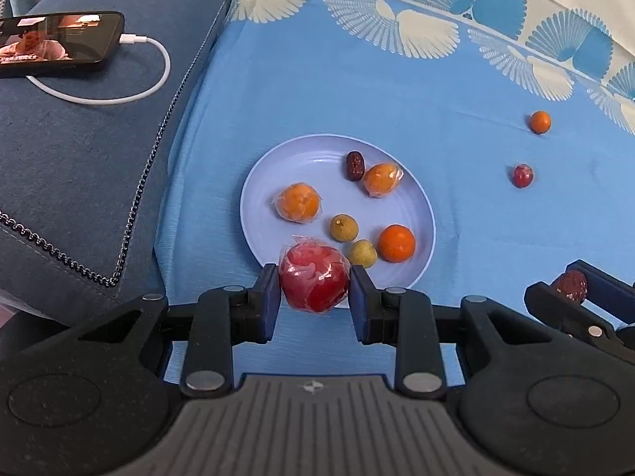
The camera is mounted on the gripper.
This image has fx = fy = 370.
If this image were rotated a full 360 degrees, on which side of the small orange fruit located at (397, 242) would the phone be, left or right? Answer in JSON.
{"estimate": "left"}
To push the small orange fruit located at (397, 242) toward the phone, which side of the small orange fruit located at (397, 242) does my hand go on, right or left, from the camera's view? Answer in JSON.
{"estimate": "right"}
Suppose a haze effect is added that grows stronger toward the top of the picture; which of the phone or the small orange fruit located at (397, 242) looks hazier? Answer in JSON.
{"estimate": "the phone"}
